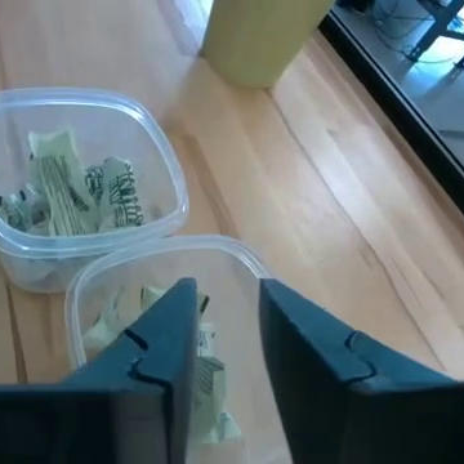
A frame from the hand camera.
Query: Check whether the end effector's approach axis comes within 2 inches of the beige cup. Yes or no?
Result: No.
